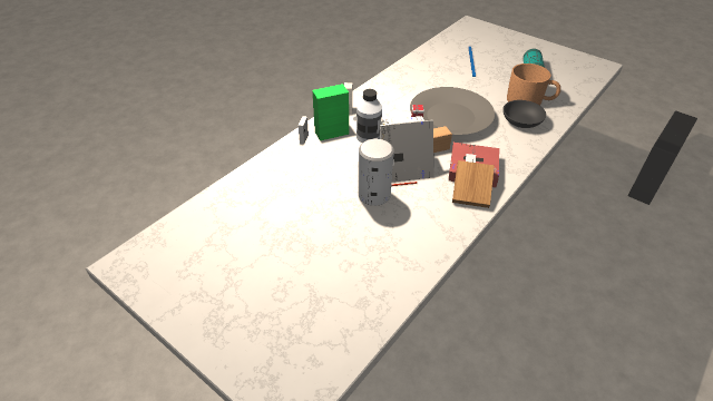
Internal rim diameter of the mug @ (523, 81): 85 mm
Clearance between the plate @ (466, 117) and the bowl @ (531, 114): 19 mm
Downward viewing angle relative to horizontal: 44 degrees
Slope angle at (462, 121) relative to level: 1 degree
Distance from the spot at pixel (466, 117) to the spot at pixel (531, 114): 160 mm
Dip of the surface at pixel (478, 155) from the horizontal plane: 0 degrees
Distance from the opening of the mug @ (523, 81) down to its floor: 71 mm
